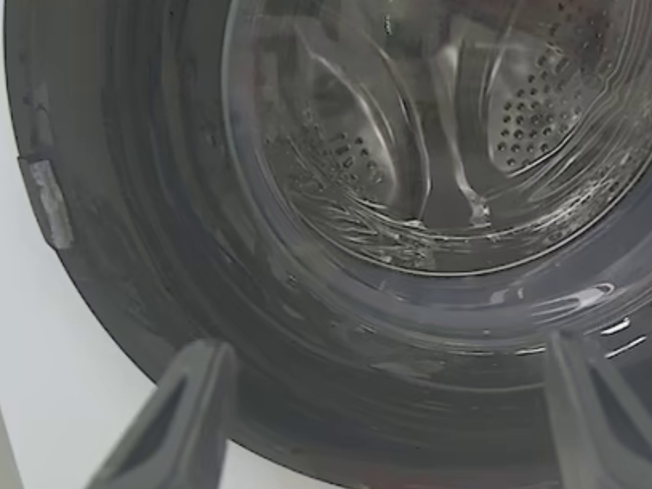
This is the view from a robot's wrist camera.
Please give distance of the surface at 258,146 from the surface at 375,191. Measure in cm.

8.0 cm

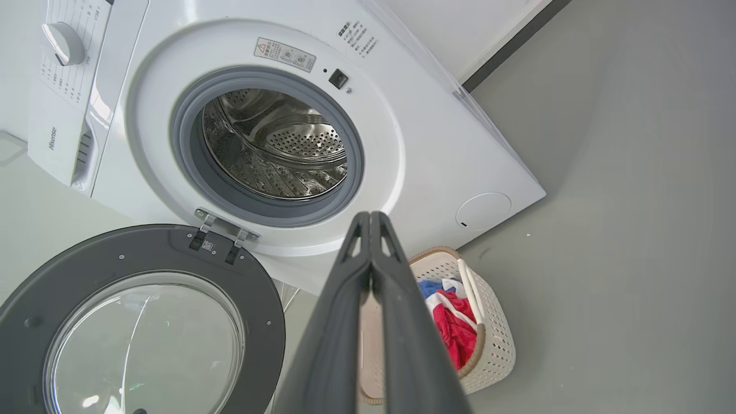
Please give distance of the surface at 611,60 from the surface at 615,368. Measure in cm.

65.3 cm

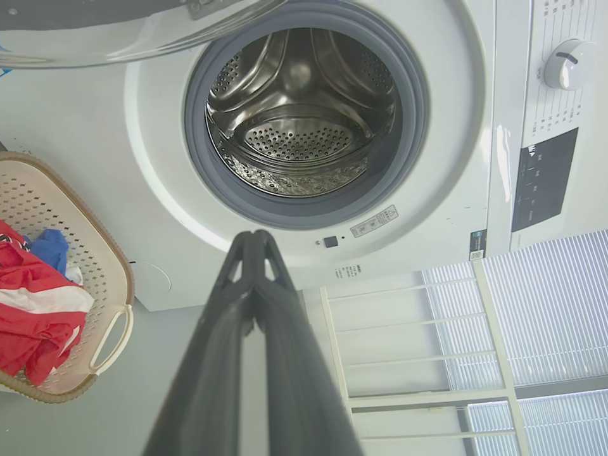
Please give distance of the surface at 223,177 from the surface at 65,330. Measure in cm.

31.3 cm

